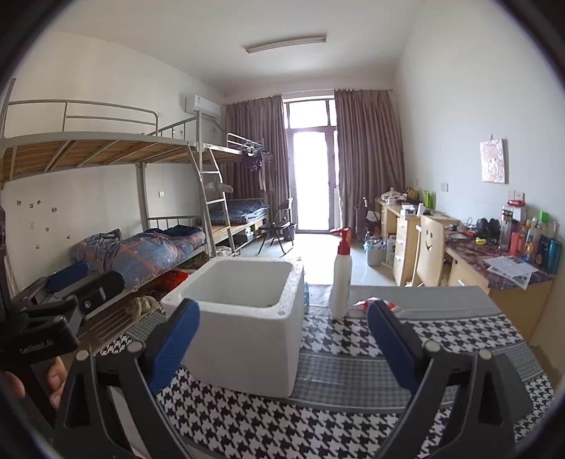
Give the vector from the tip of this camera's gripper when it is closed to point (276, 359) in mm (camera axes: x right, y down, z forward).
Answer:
(-9, 100, 94)

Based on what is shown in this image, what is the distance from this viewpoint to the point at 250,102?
3574 millimetres

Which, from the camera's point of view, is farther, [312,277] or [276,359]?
[312,277]

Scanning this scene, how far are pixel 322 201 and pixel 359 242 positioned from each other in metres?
1.05

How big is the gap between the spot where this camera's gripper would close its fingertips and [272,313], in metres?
0.10

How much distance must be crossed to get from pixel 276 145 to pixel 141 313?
3.39 meters

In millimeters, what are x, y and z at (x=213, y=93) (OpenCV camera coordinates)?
(-1357, -2881, 3359)

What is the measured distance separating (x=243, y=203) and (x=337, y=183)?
1730 mm

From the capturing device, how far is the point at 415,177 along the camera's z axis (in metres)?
2.64

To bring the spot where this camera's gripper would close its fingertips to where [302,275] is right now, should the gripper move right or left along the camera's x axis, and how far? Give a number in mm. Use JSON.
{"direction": "right", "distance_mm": 28}

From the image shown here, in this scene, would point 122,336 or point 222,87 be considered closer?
point 122,336

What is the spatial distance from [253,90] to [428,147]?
3.32 m

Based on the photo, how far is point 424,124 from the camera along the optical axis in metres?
1.98

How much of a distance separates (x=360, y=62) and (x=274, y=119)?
1.92 meters

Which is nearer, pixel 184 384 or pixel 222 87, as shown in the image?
pixel 184 384

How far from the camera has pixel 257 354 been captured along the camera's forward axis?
0.23 m

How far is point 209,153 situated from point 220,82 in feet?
7.66

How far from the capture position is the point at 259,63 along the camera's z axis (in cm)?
263.7

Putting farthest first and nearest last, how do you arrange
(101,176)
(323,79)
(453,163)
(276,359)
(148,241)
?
(323,79) > (101,176) > (453,163) > (148,241) > (276,359)

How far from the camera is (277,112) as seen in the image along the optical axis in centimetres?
350.9

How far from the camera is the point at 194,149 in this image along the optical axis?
6.177 ft

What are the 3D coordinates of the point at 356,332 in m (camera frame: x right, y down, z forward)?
(0.148, 0.185, 0.390)

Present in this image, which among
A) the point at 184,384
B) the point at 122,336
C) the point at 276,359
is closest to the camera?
the point at 276,359

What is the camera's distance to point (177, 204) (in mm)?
2899

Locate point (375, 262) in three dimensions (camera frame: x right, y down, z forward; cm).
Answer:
(114.2, 26.4, 250.8)

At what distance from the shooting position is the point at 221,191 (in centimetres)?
213.5

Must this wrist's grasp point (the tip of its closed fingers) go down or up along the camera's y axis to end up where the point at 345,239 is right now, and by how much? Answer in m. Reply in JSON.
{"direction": "up", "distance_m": 0.039}
